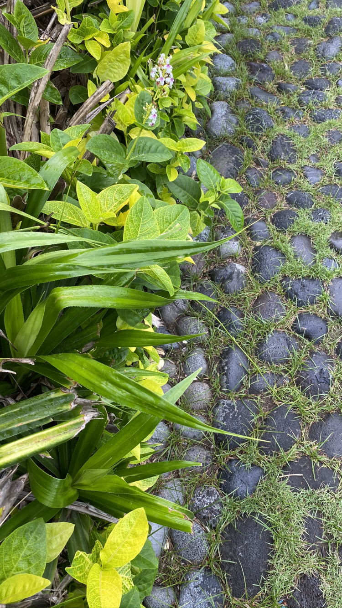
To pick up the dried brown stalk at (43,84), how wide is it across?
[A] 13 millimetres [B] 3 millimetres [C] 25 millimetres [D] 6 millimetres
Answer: [C]
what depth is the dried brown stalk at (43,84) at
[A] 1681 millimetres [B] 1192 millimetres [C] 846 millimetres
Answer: [B]
